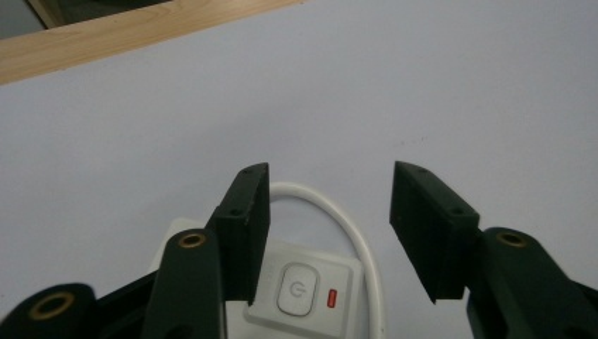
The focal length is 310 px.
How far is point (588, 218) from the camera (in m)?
0.17
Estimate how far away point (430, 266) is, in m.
0.08
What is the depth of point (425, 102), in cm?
21.5
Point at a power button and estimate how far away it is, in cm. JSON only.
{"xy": [299, 278], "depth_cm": 12.0}
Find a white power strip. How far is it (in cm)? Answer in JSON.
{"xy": [308, 297], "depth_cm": 11.6}
